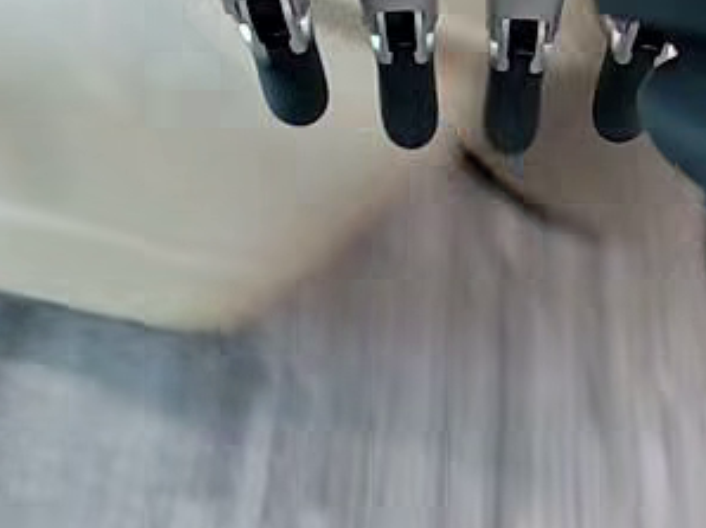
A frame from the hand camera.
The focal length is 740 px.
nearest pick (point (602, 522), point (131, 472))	point (131, 472)
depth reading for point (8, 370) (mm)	595
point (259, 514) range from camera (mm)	632
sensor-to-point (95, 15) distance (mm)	309
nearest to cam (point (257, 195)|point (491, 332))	point (257, 195)
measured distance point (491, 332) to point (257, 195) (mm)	461
